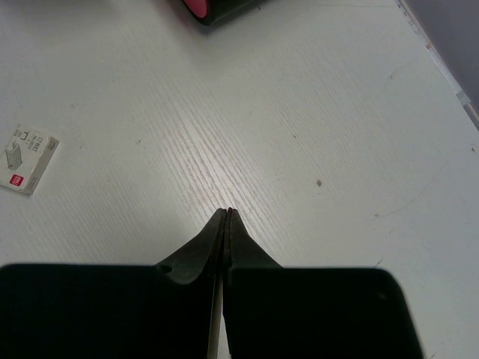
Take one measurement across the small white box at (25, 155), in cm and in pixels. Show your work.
Actual size ≈ 5.4 cm
Edge pixels: (9, 188), (38, 131)
Size in the image = √((38 - 9)² + (188 - 131)²) = 64 px
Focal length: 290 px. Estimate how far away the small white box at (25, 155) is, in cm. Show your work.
Depth = focal length · actual size / size in the image = 290 · 5.4 / 64 = 24.5 cm
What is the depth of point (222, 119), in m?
0.302
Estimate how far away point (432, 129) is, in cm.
34.5
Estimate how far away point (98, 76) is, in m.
0.287
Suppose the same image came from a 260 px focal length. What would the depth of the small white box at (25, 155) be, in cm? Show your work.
Depth = focal length · actual size / size in the image = 260 · 5.4 / 64 = 21.9 cm
